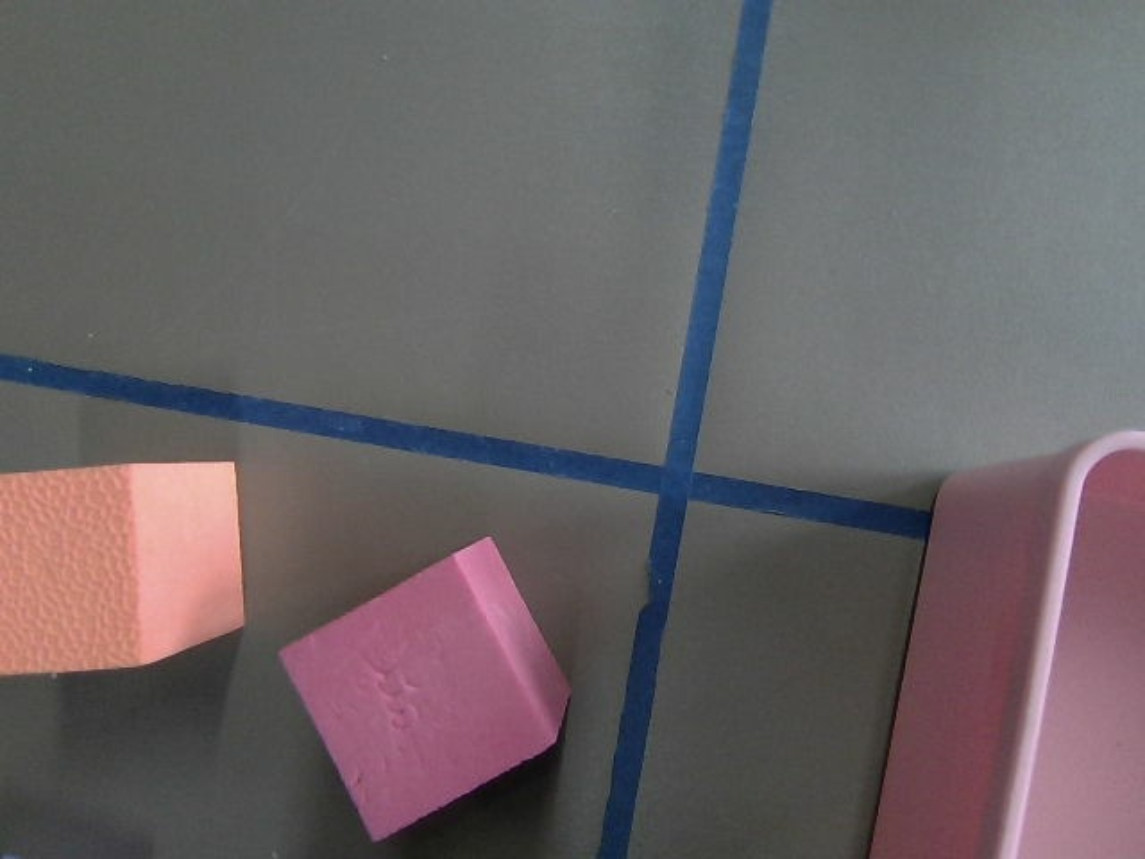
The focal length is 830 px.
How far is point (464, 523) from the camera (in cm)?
29.6
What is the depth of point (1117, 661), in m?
0.276
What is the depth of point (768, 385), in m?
0.289
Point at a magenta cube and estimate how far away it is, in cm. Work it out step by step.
Pixel: (435, 688)
Opposite edges: (326, 745), (539, 631)
Size in the image = sqrt((539 - 326)^2 + (745 - 631)^2) = 242 px
Real size ≈ 7.5 cm
Distance = focal length * real size / size in the image = 830 * 7.5 / 242 = 25.7 cm
